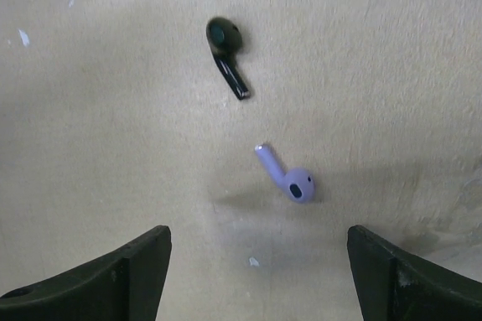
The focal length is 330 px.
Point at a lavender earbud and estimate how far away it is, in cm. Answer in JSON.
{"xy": [296, 182], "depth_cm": 14.9}
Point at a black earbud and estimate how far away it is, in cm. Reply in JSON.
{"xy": [224, 35], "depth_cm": 12.4}
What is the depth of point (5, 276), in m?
0.25
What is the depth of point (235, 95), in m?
0.14
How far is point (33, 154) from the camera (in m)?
0.19
